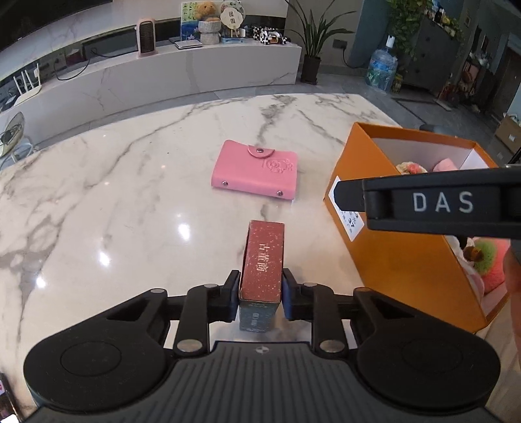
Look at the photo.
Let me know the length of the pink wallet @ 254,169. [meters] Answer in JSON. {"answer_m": 0.103}
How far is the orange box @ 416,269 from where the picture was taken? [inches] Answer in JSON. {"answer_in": 6.5}
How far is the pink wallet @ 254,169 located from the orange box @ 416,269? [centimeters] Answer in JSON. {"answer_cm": 21.7}
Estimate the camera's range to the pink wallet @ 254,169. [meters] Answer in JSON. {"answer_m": 0.301}
